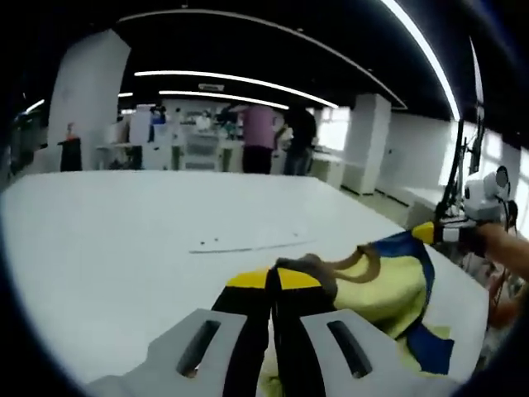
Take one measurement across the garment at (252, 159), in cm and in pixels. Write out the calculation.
Actual span ≈ 34.9 cm
Opposite edges: (242, 159), (271, 160)
Span in pixels = √((271 - 242)² + (160 - 159)²) = 29 px
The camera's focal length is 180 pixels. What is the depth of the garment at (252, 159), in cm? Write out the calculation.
Depth = focal length · actual span / span in pixels = 180 · 34.9 / 29 = 216.6 cm
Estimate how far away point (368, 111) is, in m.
3.642
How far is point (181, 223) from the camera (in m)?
0.387
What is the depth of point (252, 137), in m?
1.941
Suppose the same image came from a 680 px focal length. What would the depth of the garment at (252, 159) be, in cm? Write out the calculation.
Depth = focal length · actual span / span in pixels = 680 · 34.9 / 29 = 818.3 cm
